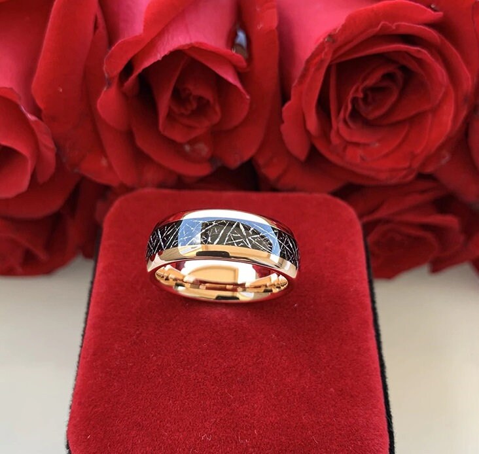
(1) What would a ruler say the ring is, lengthwise?
Solution: 2.3 centimetres
